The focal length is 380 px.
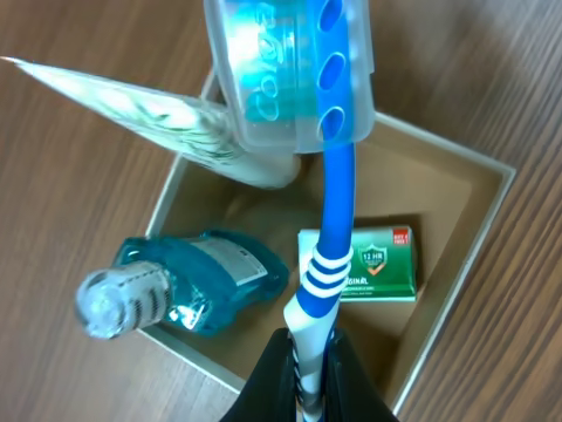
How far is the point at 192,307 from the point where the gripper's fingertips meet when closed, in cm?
12.4

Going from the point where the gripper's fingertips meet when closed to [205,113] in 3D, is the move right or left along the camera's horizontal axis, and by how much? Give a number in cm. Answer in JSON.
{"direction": "left", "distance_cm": 3.5}

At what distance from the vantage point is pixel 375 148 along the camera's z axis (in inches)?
12.01

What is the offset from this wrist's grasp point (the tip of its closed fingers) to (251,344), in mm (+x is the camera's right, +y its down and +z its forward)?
(-30, 70, 205)

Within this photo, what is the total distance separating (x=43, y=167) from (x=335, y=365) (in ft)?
1.421

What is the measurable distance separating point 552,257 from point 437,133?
5.00 inches

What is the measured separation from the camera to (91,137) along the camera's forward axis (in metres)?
0.396

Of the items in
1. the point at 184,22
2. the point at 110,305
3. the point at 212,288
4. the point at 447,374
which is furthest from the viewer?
the point at 184,22

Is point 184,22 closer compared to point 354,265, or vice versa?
point 354,265

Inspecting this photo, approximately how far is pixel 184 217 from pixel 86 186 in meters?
0.177

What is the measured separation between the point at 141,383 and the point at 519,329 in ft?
1.118

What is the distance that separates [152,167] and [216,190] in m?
0.099

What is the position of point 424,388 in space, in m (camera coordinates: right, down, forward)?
(0.115, 0.142, 0.294)

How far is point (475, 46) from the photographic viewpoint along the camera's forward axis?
0.926ft

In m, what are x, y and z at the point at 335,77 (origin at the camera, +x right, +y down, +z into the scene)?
(0.010, -0.023, 0.065)

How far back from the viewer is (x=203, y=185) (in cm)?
28.4

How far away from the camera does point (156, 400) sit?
371mm

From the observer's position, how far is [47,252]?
0.413m

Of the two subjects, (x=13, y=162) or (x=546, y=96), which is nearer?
(x=546, y=96)

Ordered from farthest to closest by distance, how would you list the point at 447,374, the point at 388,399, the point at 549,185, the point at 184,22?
1. the point at 184,22
2. the point at 447,374
3. the point at 549,185
4. the point at 388,399

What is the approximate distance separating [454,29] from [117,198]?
0.338m

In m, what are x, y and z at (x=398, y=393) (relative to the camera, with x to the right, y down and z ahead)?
(0.067, 0.104, 0.210)

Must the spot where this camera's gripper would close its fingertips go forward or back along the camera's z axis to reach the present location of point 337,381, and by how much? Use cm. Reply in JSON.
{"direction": "back", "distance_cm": 2.8}

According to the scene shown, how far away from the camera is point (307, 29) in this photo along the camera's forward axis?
0.207 feet

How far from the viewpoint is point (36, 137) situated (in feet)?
1.370

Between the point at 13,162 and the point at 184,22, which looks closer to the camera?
the point at 184,22

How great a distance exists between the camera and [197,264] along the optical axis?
0.726ft
